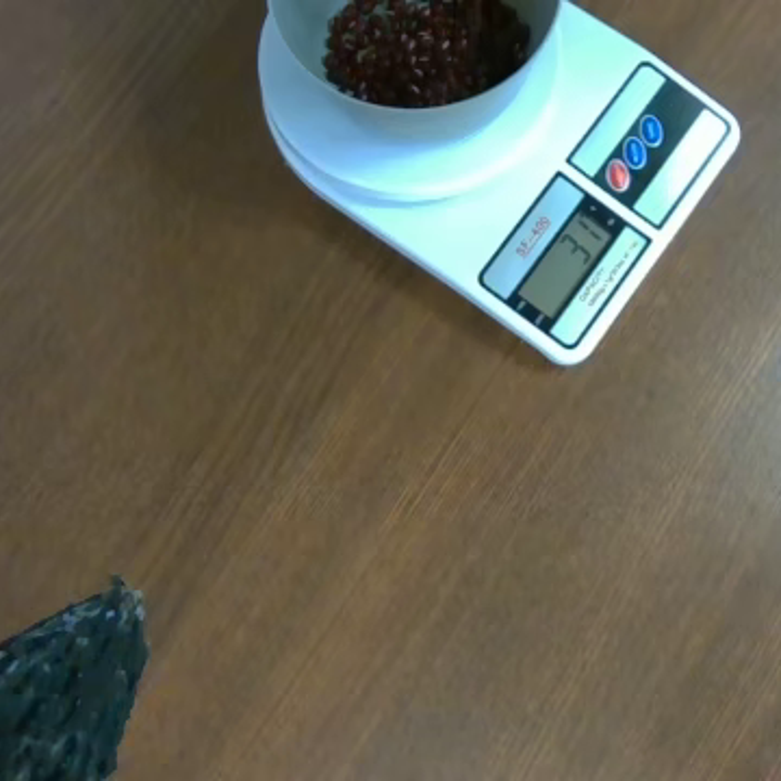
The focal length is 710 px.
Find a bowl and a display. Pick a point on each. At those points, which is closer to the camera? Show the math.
Bowl: at (454, 120), depth ≈ 29.0 cm
Display: at (575, 250), depth ≈ 33.0 cm
Compare the depths: 29.0 < 33.0
Closer: bowl
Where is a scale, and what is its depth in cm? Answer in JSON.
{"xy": [532, 209], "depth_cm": 33.0}
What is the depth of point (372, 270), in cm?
34.9
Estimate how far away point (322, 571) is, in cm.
32.1
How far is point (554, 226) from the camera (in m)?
0.33
